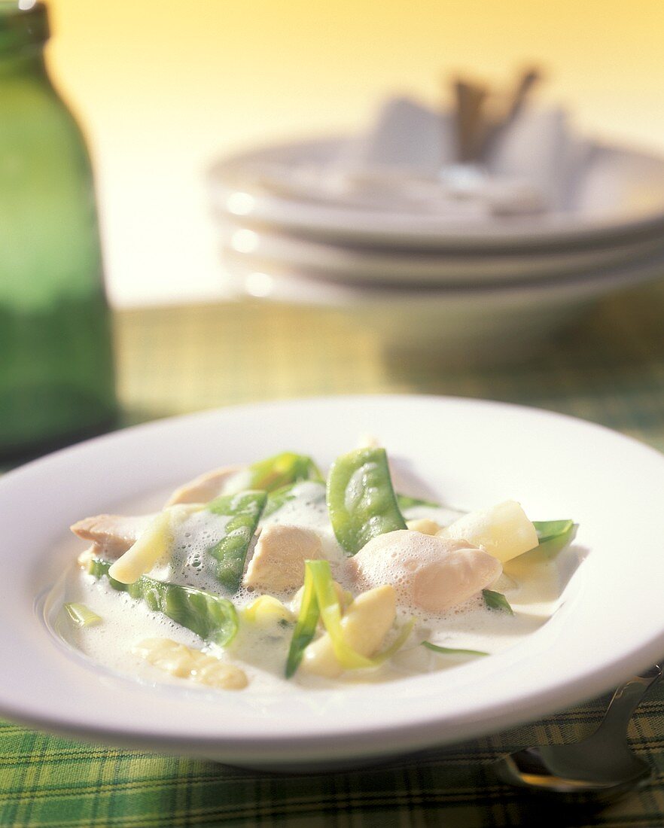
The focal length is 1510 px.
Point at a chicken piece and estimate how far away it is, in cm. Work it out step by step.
Location: (424, 569)
Opposite edges: (351, 561), (496, 577)
Apparent size = √((496 − 351)² + (577 − 561)²) = 146 px
True size ≈ 4.9 cm
Distance = focal length × true size / apparent size = 1510 × 4.9 / 146 = 50.7 cm
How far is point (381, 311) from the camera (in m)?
0.79
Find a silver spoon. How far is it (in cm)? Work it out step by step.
Location: (586, 755)
Opposite edges: (520, 786), (661, 676)
Apparent size = √((661 − 520)² + (786 − 676)²) = 179 px
True size ≈ 5.7 cm
Distance = focal length × true size / apparent size = 1510 × 5.7 / 179 = 48.1 cm
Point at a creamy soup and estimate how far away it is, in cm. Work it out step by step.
Location: (282, 578)
Opposite edges: (59, 595), (555, 573)
Apparent size = √((555 − 59)² + (595 − 573)²) = 496 px
True size ≈ 17.2 cm
Distance = focal length × true size / apparent size = 1510 × 17.2 / 496 = 52.4 cm
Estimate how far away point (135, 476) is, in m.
0.63
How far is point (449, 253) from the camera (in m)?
0.77
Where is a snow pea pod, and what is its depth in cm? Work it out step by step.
Location: (179, 604)
Opposite edges: (88, 565), (237, 628)
Apparent size = √((237 − 88)² + (628 − 565)²) = 162 px
True size ≈ 5.5 cm
Distance = focal length × true size / apparent size = 1510 × 5.5 / 162 = 51.3 cm
